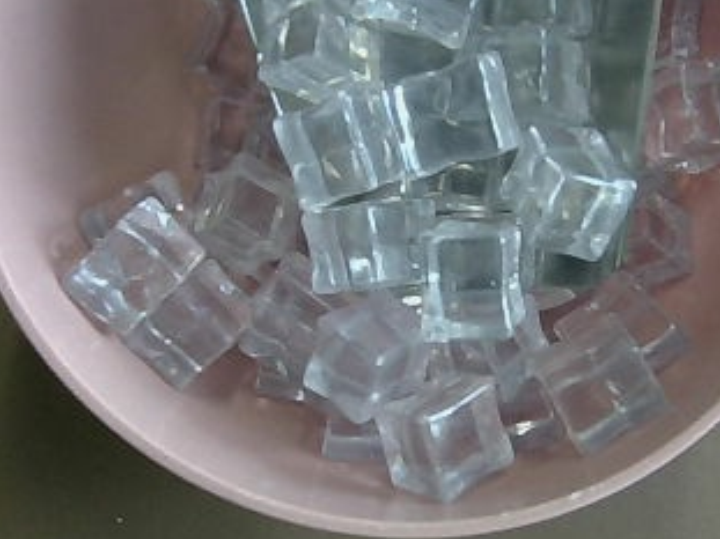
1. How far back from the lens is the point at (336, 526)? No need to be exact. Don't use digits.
Nine inches
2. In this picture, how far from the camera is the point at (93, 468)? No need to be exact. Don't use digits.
Thirteen inches
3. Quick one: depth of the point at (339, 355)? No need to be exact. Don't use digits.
Ten inches
